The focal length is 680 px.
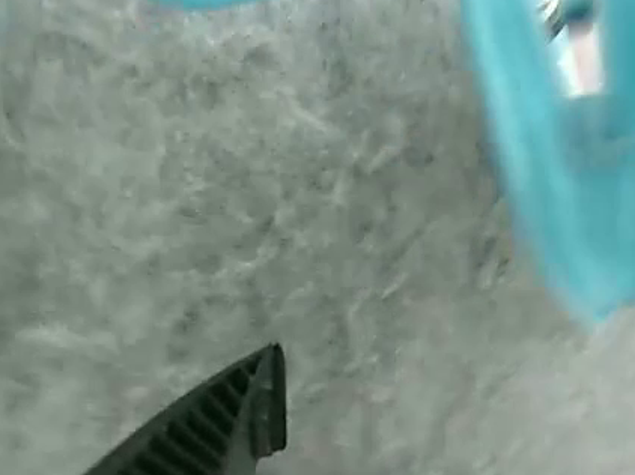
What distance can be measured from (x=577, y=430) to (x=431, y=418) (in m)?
0.089

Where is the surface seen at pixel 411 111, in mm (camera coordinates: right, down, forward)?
(35, -46, 250)

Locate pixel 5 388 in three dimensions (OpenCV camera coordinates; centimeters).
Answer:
(-8.3, 4.0, 18.3)

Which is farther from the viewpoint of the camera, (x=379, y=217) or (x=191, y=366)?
(x=379, y=217)

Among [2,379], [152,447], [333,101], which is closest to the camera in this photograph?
[152,447]

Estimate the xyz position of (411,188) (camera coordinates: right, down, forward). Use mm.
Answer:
(35, -18, 251)

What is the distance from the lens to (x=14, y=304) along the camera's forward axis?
0.184 m

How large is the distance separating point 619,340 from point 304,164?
19.0 centimetres

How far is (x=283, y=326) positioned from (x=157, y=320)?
43mm

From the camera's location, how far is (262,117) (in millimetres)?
219

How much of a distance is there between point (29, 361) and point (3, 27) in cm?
8.8

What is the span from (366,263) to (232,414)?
13.6 centimetres

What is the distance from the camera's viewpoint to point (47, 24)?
0.187 meters

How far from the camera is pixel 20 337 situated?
0.185 m

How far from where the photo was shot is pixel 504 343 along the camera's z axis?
27.9 centimetres

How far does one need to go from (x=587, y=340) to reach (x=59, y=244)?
0.232 meters

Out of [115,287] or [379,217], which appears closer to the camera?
[115,287]

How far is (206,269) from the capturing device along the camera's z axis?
211 millimetres

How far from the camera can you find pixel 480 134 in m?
0.269

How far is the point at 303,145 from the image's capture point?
0.745 feet

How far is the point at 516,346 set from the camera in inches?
11.15

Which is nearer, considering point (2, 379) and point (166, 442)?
point (166, 442)

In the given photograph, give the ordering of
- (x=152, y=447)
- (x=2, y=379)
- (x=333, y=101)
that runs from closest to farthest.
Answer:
(x=152, y=447) < (x=2, y=379) < (x=333, y=101)
